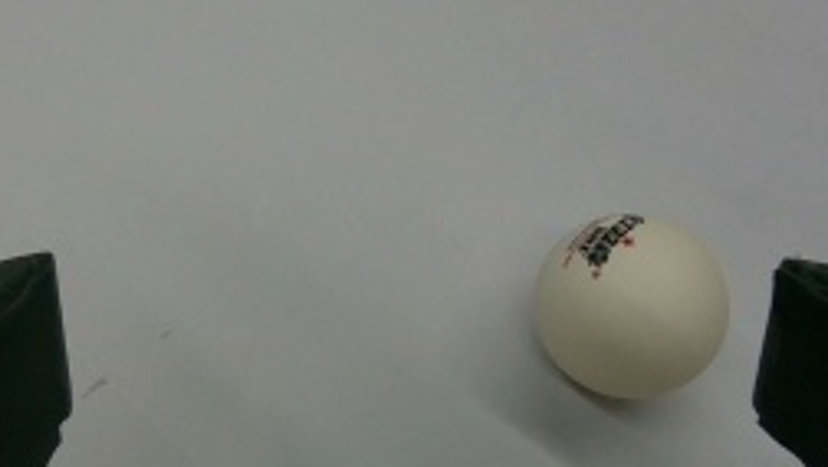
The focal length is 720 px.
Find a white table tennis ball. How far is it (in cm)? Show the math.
Location: (629, 284)
Edge pixels: (537, 305), (727, 305)
Apparent size = 727 - 537 = 190 px
Physical size ≈ 3.8 cm
Distance = focal length * physical size / apparent size = 720 * 3.8 / 190 = 14.4 cm
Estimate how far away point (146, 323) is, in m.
0.168
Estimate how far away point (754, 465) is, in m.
0.160
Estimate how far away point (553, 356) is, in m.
0.159
